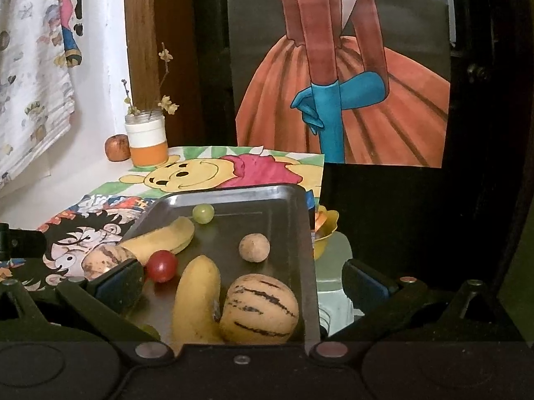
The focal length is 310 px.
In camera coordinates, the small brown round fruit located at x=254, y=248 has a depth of 27.4 centimetres.
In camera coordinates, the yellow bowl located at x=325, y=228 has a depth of 68.1 centimetres.
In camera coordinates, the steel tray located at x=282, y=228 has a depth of 33.3 centimetres.
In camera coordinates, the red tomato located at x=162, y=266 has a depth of 26.6 centimetres.
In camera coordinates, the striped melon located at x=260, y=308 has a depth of 16.8 centimetres.
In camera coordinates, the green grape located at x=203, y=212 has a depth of 36.1 centimetres.
